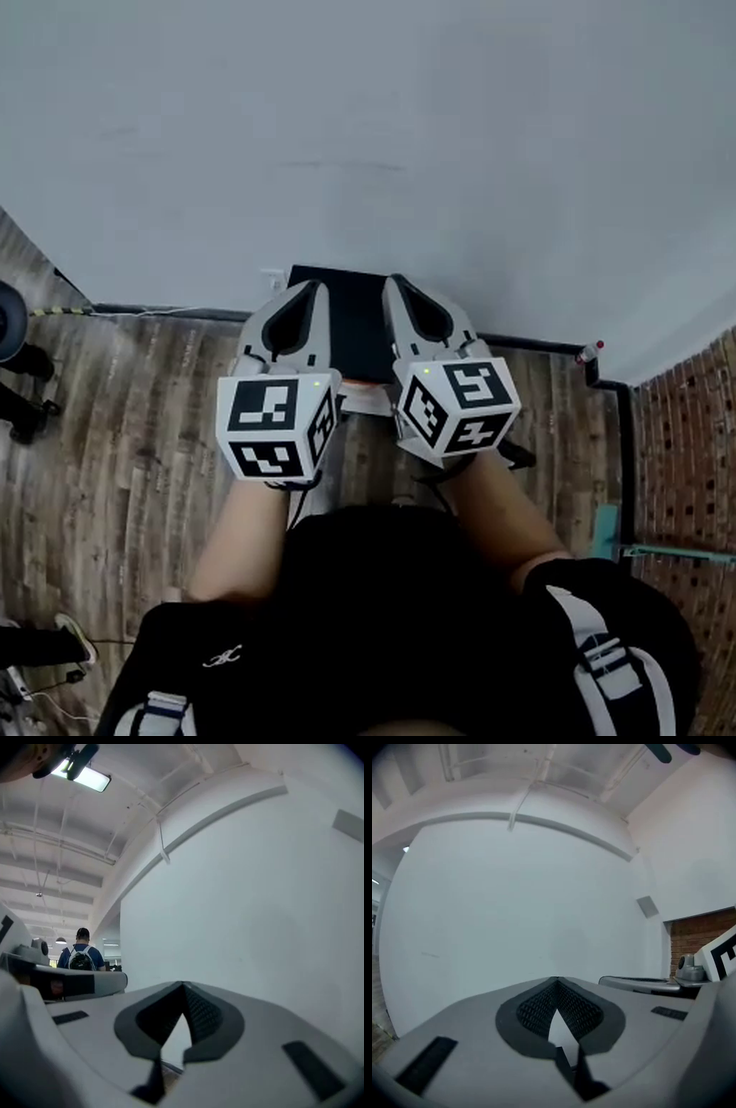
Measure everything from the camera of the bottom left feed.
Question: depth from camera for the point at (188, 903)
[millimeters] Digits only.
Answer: 678

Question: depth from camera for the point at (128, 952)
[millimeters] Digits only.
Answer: 1096

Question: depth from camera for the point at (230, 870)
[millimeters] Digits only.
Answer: 525

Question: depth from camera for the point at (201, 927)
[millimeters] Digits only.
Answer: 599

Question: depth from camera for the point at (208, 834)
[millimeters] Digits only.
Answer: 638

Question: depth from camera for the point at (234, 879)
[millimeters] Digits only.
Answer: 511

